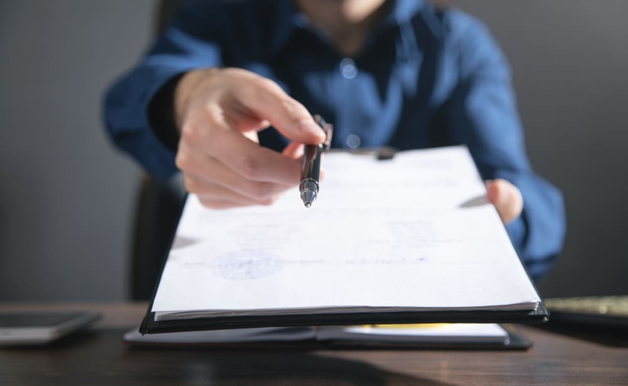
What's the camera's distance to the document? No need to be exact. Don't use digits.

Thirty-nine centimetres

What's the camera's distance to the surface at (x=201, y=152)? No need to be exact. Don't use digits.

Forty-three centimetres

What's the camera's distance to the pen barrel? No need to be exact. Don't use digits.

Thirty-eight centimetres

What's the camera's distance to the pen @ (x=313, y=164)? No need to be exact. Don't use digits.

Thirty-seven centimetres

What's the camera's distance to the blue stamp on paper? No need to be exact. Don't use digits.

Thirty-nine centimetres

What's the camera's distance to the black folder @ (x=356, y=313)? No need to be exact. Don't use digits.

Thirty-four centimetres

